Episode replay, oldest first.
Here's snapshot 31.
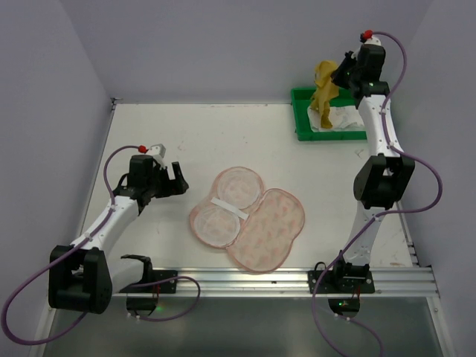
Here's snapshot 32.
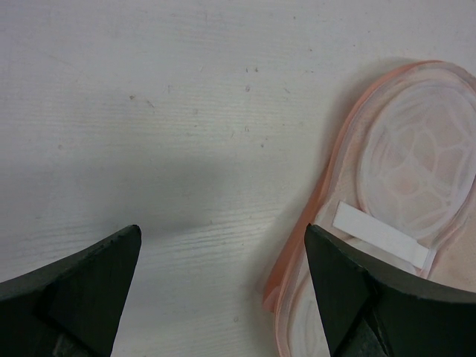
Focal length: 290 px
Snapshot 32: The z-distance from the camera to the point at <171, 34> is 19.9 cm.
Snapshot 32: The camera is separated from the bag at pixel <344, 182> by 24.0 cm.
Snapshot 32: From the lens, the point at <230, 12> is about 21.1 cm away.
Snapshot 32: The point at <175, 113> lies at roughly 20.5 cm from the camera.
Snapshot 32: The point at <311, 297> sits 25.8 cm from the camera.
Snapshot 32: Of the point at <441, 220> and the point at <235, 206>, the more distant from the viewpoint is the point at <441, 220>.
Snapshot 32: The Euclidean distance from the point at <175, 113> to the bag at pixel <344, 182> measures 14.5 cm.
